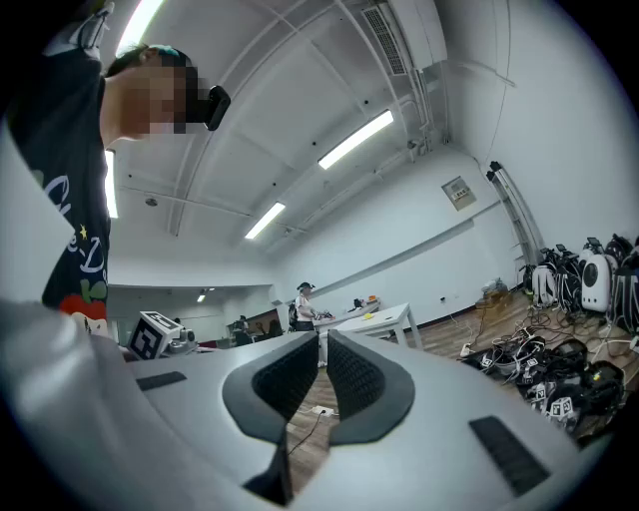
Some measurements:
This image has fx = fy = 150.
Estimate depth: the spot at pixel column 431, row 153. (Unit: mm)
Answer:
roughly 2291 mm
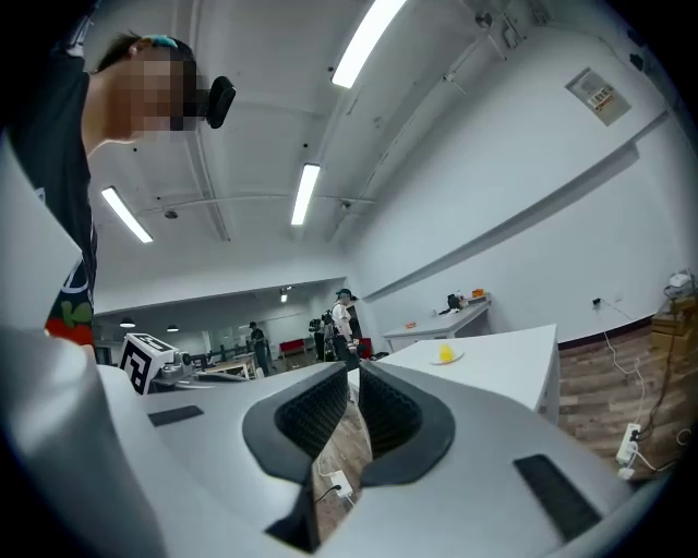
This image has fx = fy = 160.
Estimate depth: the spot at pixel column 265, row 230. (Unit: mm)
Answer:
roughly 3467 mm
